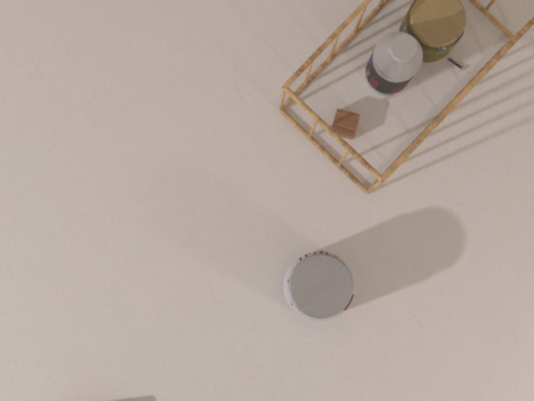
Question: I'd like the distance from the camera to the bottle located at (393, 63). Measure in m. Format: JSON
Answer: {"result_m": 1.4}

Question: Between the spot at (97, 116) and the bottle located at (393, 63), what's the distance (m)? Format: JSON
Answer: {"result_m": 0.4}

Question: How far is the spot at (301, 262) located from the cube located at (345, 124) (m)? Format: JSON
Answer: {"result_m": 0.2}

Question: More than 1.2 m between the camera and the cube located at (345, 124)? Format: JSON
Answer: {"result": true}

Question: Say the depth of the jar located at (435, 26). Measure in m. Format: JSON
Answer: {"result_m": 1.5}

